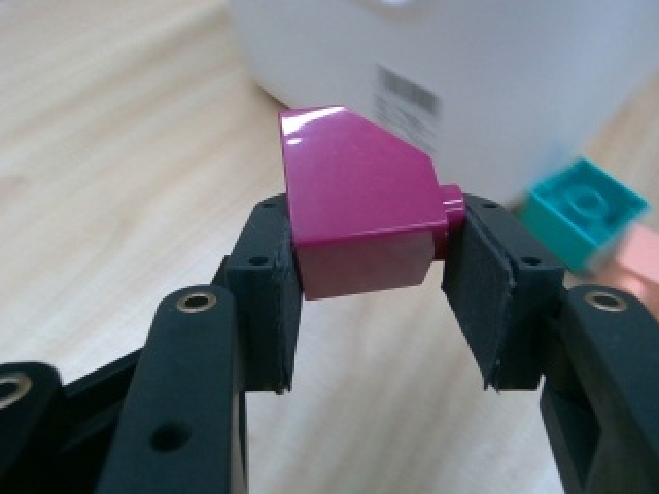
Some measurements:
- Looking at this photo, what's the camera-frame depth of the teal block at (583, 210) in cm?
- 17.1 centimeters
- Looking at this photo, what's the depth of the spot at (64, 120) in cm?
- 23.9 centimeters
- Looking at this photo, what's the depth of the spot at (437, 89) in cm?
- 13.6 centimeters
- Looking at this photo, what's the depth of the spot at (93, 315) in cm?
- 17.4 centimeters
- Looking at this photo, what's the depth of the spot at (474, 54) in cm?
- 12.0 centimeters
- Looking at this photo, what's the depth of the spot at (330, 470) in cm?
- 13.9 centimeters
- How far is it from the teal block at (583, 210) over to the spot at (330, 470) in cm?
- 13.4 centimeters
